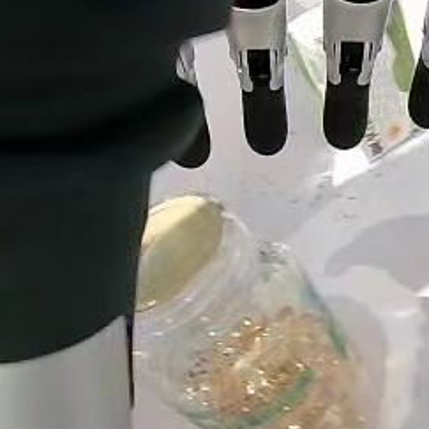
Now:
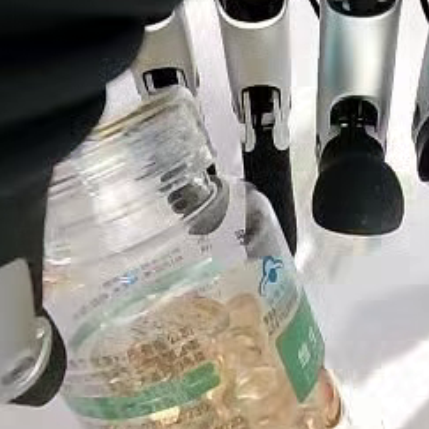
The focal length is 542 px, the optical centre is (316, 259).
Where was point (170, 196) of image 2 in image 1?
moved
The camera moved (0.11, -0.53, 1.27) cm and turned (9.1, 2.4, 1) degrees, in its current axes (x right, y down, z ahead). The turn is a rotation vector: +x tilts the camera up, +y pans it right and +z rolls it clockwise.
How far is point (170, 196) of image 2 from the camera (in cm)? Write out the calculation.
In image 1: it moved, so can't triangulate
Estimated depth ~ 8.1 cm
